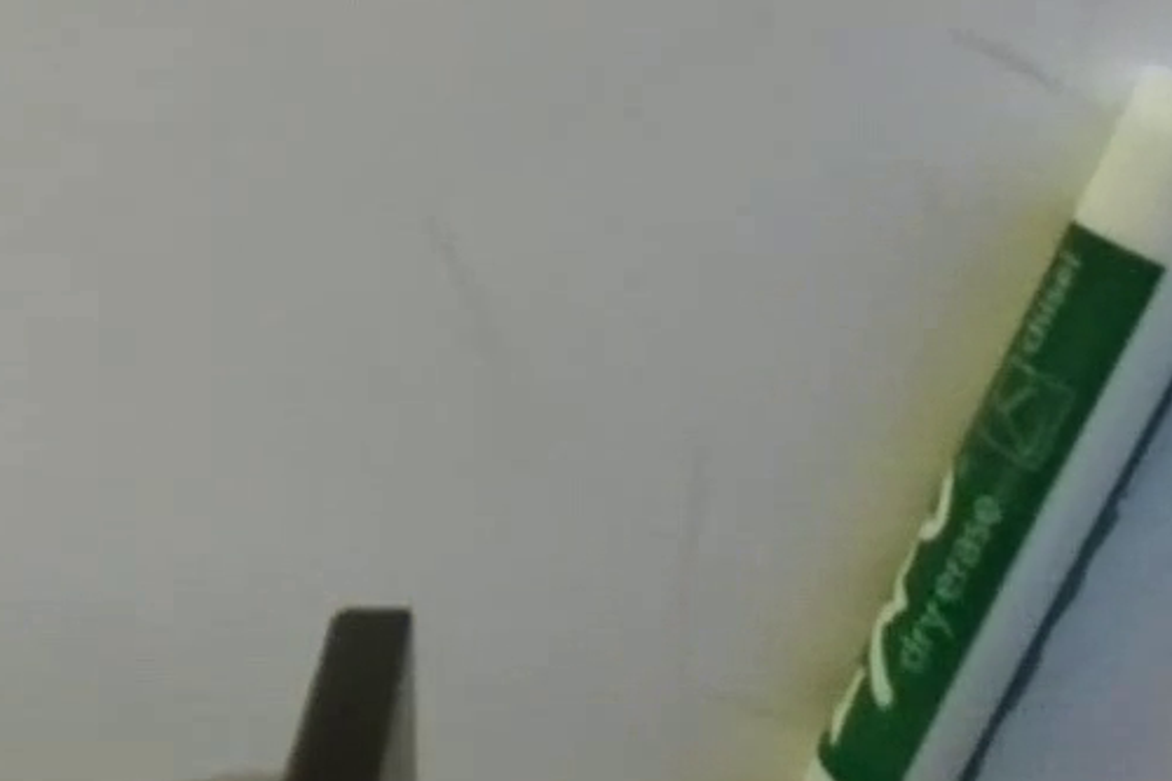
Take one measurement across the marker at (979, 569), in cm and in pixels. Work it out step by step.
Physical size ≈ 1.7 cm
Opposite edges: (912, 537), (1062, 610)
Size in pixels = √((1062 - 912)² + (610 - 537)²) = 167 px
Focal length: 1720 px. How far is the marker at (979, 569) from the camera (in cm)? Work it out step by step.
Distance = focal length · physical size / size in pixels = 1720 · 1.7 / 167 = 17.5 cm
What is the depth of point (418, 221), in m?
0.181
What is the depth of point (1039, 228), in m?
0.181
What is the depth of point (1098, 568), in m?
0.192
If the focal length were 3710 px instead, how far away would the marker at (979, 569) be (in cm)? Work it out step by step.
Distance = focal length · physical size / size in pixels = 3710 · 1.7 / 167 = 37.8 cm
